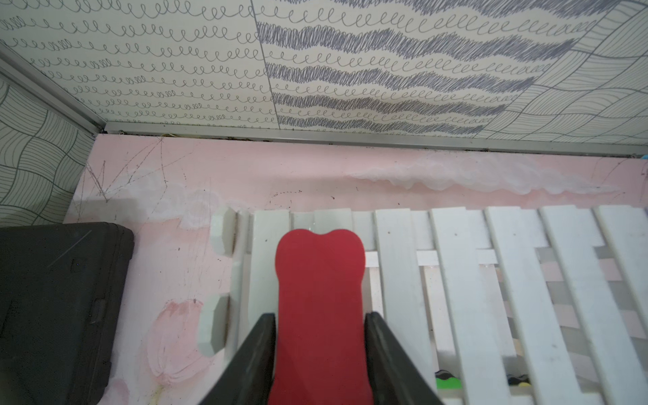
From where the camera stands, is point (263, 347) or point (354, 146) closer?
Point (263, 347).

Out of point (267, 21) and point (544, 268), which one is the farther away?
Point (267, 21).

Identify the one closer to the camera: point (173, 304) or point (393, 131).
Point (173, 304).

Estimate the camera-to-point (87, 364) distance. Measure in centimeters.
29.4 cm.

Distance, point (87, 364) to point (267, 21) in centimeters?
47.3 cm.

